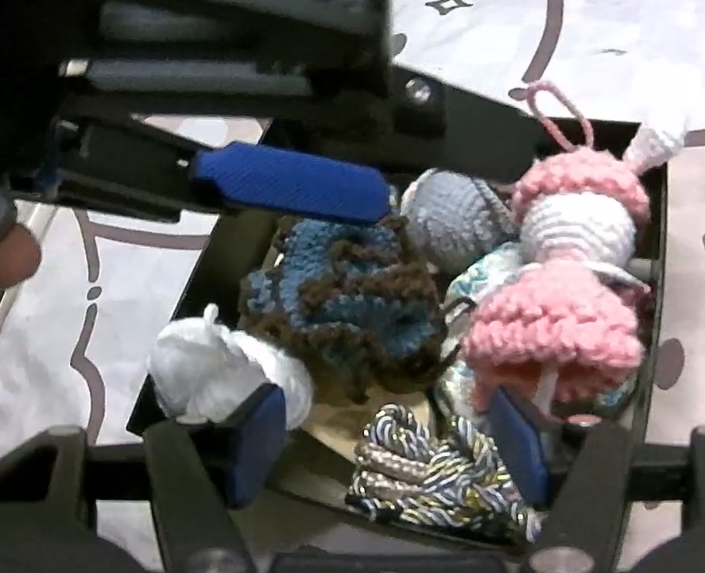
[request] What's the z-distance of point (108, 149) from the camera, in inches?
[reply] 5.5
[request] camera to point (48, 255) distance pls
Use inches.
[reply] 18.0
[request] In this picture, how far from the camera is point (565, 493), in inches?
[reply] 2.8
[request] Camera-to-point (670, 126) range, in inches?
[reply] 7.5
[request] Quick one: point (58, 21) or point (94, 300), which is farther out from the camera?
[reply] point (94, 300)
